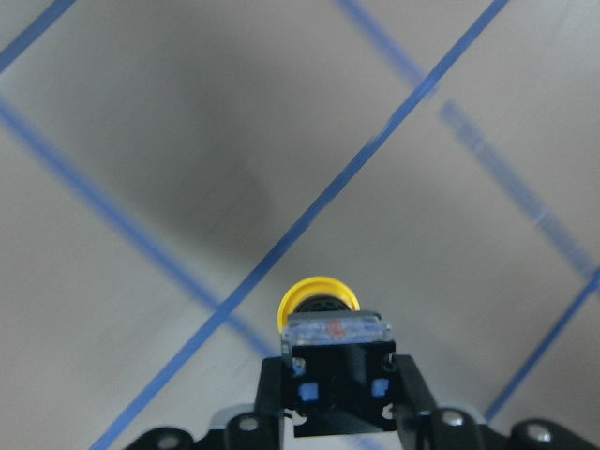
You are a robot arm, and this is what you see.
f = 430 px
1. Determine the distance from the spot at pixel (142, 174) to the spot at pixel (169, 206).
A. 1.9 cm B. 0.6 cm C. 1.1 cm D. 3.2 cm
D
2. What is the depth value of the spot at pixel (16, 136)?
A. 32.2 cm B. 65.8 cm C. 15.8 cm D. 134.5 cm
A
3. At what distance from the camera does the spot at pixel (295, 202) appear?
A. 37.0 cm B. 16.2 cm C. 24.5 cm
A
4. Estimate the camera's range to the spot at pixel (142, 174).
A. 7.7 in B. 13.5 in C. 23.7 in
B
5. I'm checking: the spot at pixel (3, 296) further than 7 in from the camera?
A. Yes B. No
A
